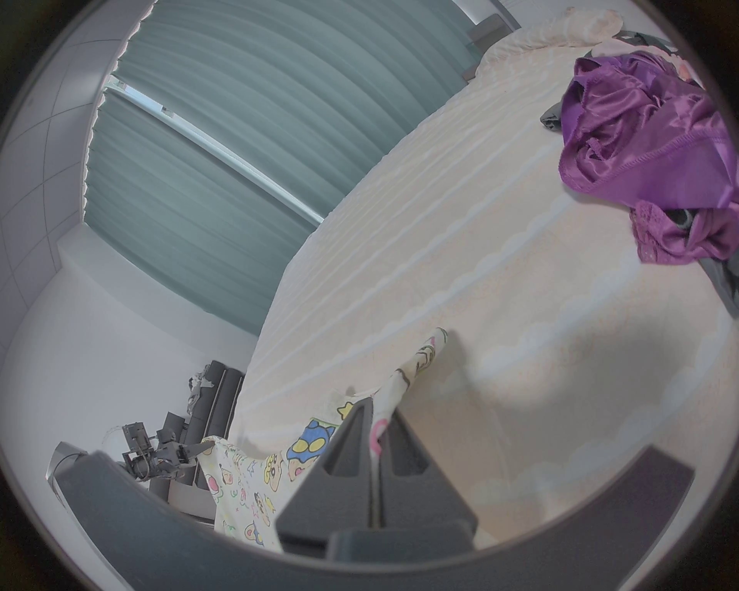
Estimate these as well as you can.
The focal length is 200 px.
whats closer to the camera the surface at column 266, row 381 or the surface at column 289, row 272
That's the surface at column 266, row 381.

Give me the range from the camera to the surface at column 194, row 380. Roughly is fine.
Maybe 148 cm.

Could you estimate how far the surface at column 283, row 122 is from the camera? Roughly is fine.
It's about 91 cm away.

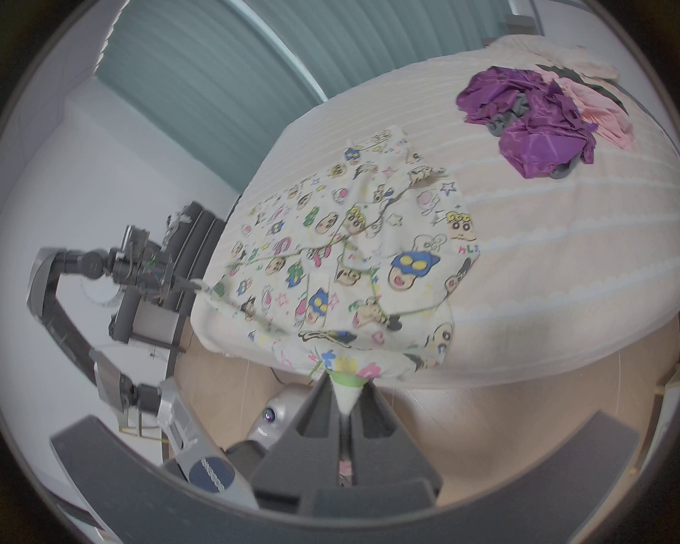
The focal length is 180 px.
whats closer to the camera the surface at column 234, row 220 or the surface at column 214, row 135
That's the surface at column 234, row 220.

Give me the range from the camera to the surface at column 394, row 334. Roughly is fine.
Maybe 18 cm.

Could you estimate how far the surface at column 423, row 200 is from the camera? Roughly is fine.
It's about 24 cm away.

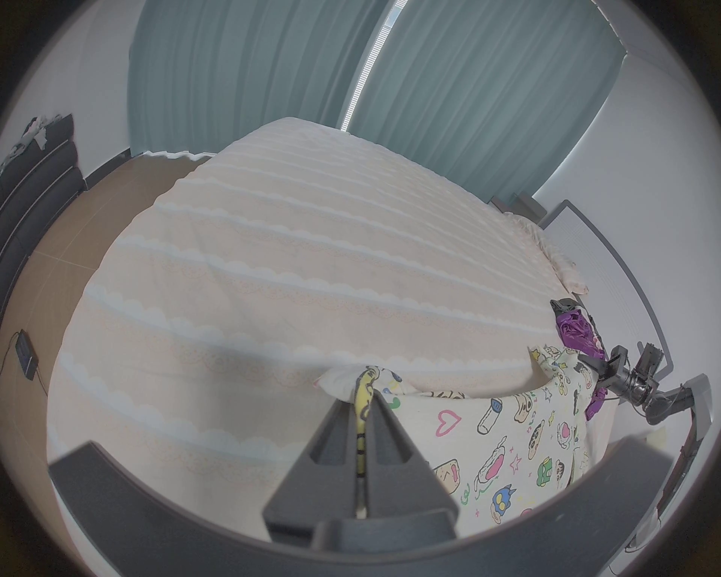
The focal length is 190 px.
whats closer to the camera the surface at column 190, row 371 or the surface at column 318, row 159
That's the surface at column 190, row 371.

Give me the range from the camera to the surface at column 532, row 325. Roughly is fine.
Maybe 36 cm.

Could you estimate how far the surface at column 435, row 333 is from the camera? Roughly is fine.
It's about 23 cm away.

